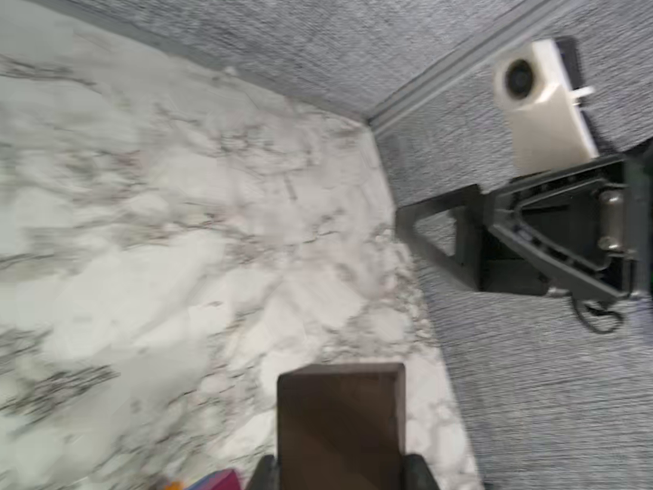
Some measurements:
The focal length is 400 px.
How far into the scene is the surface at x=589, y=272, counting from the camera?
About 18.8 cm.
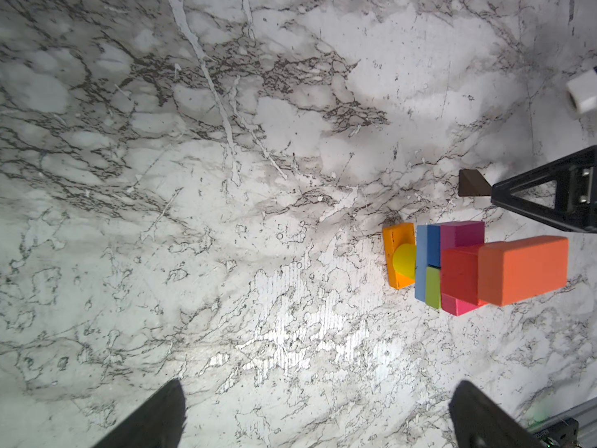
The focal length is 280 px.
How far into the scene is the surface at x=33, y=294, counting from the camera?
About 19.0 cm.
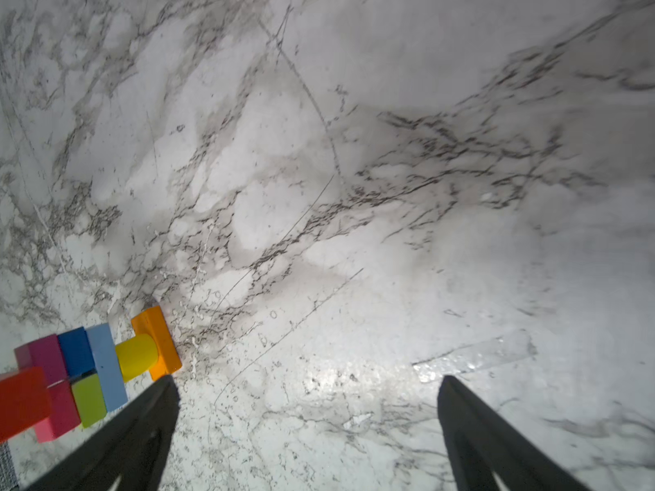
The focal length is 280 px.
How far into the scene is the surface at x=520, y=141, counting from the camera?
About 12.7 cm.
